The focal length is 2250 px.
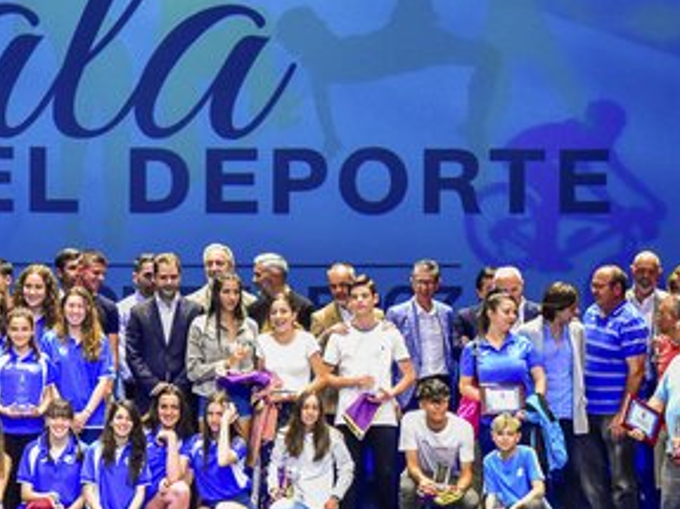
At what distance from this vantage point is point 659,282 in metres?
13.4

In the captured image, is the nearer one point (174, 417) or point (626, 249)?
point (174, 417)

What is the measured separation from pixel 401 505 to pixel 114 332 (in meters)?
1.81

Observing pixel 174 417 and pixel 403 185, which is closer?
pixel 174 417

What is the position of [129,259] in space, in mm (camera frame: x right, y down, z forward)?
(-1270, 28, 13536)

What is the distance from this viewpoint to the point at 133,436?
11255 mm

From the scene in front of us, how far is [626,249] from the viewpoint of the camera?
13627 mm

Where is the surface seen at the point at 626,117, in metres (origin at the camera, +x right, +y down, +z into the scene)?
(1.72, -0.83, 13.68)

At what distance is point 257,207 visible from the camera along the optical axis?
13.6 metres

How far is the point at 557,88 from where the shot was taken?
1366 cm

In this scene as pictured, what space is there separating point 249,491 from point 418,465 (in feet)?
2.89

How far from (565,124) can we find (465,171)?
0.66m

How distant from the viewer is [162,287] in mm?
11742

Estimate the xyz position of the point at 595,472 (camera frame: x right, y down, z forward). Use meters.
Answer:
(1.31, 1.12, 11.62)

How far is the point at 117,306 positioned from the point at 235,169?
1.65m

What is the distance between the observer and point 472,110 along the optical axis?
13.7 meters

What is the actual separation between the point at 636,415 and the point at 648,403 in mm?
84

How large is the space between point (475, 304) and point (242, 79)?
1947mm

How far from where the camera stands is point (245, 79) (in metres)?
13.6

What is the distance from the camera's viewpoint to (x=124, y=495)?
11256mm
